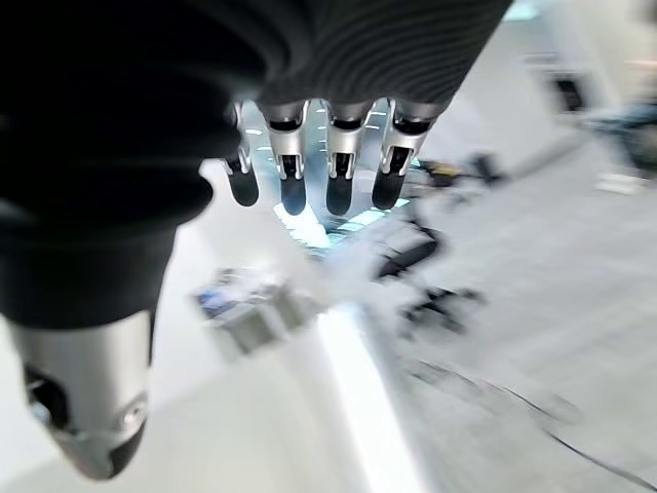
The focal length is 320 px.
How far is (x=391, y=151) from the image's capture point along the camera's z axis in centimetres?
14.2

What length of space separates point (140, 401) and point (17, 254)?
4.1 centimetres

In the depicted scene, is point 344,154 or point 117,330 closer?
point 117,330

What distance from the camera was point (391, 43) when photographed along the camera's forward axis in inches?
2.44

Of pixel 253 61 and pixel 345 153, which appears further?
pixel 345 153

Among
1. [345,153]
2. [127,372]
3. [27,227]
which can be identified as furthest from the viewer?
[345,153]

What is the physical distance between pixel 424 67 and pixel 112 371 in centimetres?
9.0

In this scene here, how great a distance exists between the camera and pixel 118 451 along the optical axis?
7.5 centimetres

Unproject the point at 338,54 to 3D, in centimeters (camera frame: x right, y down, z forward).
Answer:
(0.5, -4.0, 6.3)

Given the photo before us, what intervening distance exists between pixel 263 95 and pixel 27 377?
7.6 centimetres

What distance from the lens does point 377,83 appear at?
0.071 metres

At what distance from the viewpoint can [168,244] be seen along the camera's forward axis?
0.061m

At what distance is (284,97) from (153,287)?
51 millimetres

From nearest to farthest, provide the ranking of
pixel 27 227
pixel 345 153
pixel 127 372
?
pixel 27 227
pixel 127 372
pixel 345 153

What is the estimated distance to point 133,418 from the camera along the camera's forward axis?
74mm

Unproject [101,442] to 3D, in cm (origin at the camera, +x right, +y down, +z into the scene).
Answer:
(-4.6, 3.9, 7.1)

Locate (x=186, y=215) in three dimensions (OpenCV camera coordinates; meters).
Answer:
(-0.023, -0.009, 0.059)

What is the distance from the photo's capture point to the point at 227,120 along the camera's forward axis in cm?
5.8

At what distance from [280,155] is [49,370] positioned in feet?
0.407

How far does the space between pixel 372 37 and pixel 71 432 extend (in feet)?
0.325

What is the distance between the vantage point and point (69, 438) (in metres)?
0.068

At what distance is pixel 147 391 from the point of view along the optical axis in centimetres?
7.8

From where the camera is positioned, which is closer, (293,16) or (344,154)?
(293,16)
